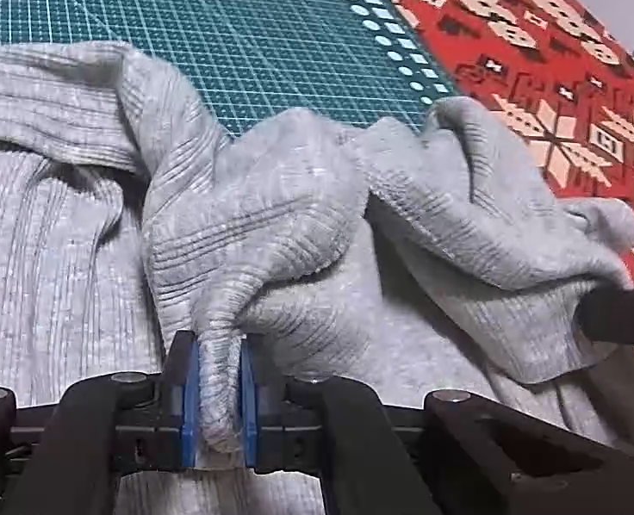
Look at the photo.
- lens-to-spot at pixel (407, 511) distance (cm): 7
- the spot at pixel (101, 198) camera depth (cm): 20
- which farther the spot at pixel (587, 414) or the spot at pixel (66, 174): spot at pixel (587, 414)
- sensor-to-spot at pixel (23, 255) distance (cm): 17
